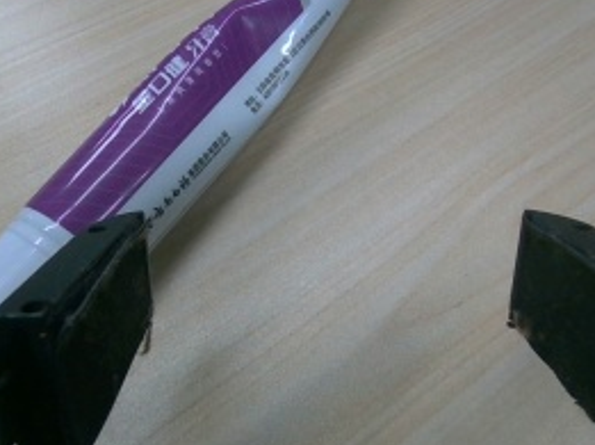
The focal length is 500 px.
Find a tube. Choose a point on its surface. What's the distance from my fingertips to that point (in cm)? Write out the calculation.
Where the fingertips would meet: pixel (336, 236), depth: about 11.4 cm
Tube: pixel (144, 165), depth: about 12.3 cm
Forward = object depth - fingertip depth = 12.3 - 11.4 = 0.9 cm
Right of the fingertips: about -4.7 cm
Down from the fingertips: about -1.7 cm
Total distance = sqrt(forward^2 + right^2 + down^2) = sqrt(0.9^2 + (-4.7)^2 + (-1.7)^2) = 5.1 cm
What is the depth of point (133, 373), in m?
0.120
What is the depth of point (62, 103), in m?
0.169
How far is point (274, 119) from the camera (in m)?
0.165
